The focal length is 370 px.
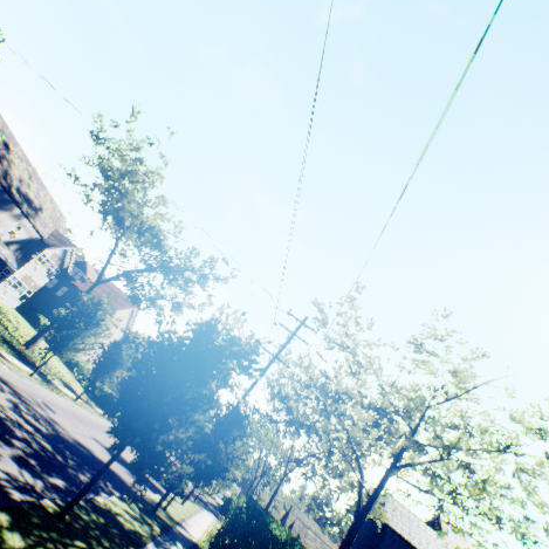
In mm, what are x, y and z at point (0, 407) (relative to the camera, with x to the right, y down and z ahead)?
(-9232, 4517, 12051)

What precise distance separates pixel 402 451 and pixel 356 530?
491cm

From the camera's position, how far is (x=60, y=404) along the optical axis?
21749mm

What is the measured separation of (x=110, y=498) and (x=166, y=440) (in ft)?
19.1

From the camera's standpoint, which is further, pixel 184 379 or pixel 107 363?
pixel 107 363

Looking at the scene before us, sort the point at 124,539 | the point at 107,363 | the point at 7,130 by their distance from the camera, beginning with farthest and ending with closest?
the point at 7,130 → the point at 107,363 → the point at 124,539

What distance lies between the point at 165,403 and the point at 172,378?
24.2 inches

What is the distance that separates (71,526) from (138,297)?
24.7m

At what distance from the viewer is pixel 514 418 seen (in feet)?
54.0

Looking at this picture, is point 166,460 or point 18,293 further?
point 18,293

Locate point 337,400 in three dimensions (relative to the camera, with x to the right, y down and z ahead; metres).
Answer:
(3.26, 6.71, 19.63)

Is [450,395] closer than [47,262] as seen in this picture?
Yes

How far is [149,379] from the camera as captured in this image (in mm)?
8885

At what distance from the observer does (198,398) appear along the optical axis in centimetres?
922

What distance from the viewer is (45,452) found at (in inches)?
461

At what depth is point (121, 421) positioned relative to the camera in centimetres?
849

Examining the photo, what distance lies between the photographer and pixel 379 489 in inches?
763

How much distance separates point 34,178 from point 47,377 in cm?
2227

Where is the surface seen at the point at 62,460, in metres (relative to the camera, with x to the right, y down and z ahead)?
(-7.36, 6.47, 12.44)

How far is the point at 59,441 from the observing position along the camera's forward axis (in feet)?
46.4

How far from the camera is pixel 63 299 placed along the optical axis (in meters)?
48.7

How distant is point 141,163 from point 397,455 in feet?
90.4

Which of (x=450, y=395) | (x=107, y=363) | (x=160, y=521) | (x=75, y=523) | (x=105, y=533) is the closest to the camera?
(x=75, y=523)
